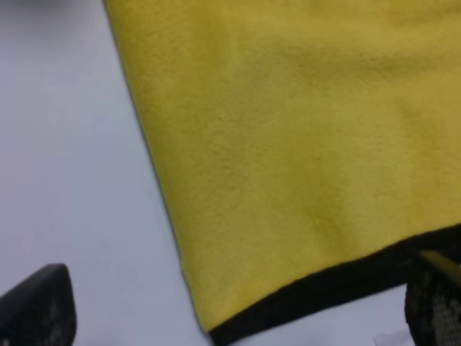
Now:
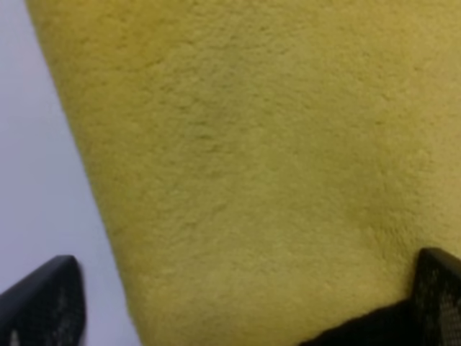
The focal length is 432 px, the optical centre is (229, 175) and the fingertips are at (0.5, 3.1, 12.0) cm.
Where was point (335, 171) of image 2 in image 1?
[295, 188]
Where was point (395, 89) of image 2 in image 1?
[326, 142]
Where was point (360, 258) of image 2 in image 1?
[313, 237]
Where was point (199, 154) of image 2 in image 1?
[223, 176]
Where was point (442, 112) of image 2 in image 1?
[352, 153]
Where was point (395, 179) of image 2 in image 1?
[329, 189]
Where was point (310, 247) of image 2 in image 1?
[285, 231]
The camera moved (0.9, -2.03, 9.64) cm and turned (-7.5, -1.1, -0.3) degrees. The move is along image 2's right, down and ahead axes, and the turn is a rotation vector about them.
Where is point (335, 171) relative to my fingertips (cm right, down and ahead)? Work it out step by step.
Same point in image 1: (295, 188)
Lens distortion: small
Without the rotation = (295, 188) rotated by (7.5, 1.1, 0.3) degrees = (304, 132)
Shift in y = 132 - 171 = -39 px
Pixels from centre = 132 - 175 = -43 px
Depth = (focal length * move down - pixels from centre * move ahead) / shift = (432 * (-2.03) - (-43) * 9.64) / (-39) = (-876.96 - (-414.52)) / (-39) = -462.44 / (-39) = 11.9 cm
Right of the camera = (x - centre x) * depth / focal length = (335 - 229) * 11.9 / 432 = 2.9 cm
Down from the camera = (y - centre y) * depth / focal length = (171 - 175) * 11.9 / 432 = -0.1 cm
Offset = (right, down, depth) - fingertips = (2.9, -0.1, 11.9) - (0.5, 3.1, 12.0) = (2.4, -3.2, -0.1) cm
Would the fingertips close on that exact spot? no
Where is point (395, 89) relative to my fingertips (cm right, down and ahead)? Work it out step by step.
Same point in image 1: (326, 142)
Lens distortion: small
Without the rotation = (326, 142) rotated by (7.5, 1.1, 0.3) degrees = (337, 84)
Shift in x = 337 - 395 = -58 px
Pixels from centre = 337 - 229 = 108 px
Depth = (focal length * move right - pixels from centre * move ahead) / shift = (432 * 0.9 - 108 * 9.64) / (-58) = (388.8 - 1041.12) / (-58) = -652.32 / (-58) = 11.2 cm
Right of the camera = (x - centre x) * depth / focal length = (395 - 229) * 11.2 / 432 = 4.3 cm
Down from the camera = (y - centre y) * depth / focal length = (89 - 175) * 11.2 / 432 = -2.2 cm
Offset = (right, down, depth) - fingertips = (4.3, -2.2, 11.2) - (0.5, 3.1, 12.0) = (3.8, -5.3, -0.8) cm
Would the fingertips close on that exact spot? no
